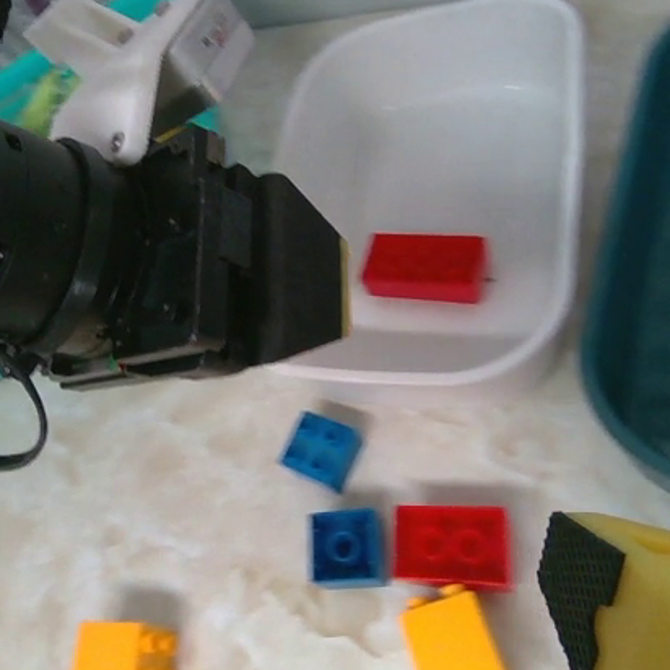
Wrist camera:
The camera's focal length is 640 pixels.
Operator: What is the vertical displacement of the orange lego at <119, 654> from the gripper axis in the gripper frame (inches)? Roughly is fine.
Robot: Move 8 inches down.
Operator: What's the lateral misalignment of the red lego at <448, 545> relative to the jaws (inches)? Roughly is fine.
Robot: Maybe 3 inches right.
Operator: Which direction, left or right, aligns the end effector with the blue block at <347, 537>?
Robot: That's right.
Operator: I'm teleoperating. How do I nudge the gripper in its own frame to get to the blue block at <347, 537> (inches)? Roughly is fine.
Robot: Shift 2 inches right, 6 inches down and 6 inches forward.
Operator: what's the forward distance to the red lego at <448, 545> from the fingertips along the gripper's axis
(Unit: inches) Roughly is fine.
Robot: About 5 inches.
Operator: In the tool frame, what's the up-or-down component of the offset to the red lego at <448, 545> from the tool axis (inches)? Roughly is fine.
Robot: Approximately 6 inches down.
